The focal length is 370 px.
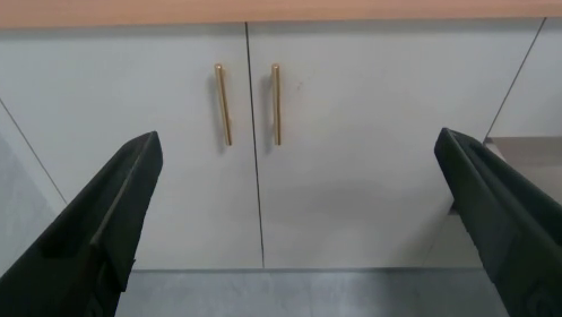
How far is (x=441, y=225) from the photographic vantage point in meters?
0.855

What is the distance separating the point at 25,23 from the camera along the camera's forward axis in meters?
0.468

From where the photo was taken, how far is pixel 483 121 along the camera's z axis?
0.637 m

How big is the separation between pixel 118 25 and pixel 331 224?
587 mm

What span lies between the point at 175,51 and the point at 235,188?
1.016 feet

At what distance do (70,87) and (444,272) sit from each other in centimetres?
103.7

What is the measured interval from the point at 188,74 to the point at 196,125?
0.325ft

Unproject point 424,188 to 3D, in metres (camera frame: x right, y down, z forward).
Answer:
(0.294, 0.061, 0.758)

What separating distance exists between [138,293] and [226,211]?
0.446 metres

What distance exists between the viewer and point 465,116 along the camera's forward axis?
62.7cm

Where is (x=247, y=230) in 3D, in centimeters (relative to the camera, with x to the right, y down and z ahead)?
(-7.8, 16.4, 83.9)

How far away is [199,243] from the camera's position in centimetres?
87.3

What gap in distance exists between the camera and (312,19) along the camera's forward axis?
47.8 centimetres

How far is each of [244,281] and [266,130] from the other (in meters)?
0.571

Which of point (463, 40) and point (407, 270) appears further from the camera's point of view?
point (407, 270)

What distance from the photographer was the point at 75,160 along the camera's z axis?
66.1 centimetres

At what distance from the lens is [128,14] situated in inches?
18.31

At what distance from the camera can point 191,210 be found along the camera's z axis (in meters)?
0.776

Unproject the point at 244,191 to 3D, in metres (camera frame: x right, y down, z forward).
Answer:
(-0.073, 0.067, 0.741)

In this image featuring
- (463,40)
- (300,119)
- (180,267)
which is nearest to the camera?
(463,40)

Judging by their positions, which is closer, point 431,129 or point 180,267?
point 431,129

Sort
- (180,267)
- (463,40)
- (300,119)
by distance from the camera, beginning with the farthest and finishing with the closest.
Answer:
(180,267) > (300,119) > (463,40)

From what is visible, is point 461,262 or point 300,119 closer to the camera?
point 300,119
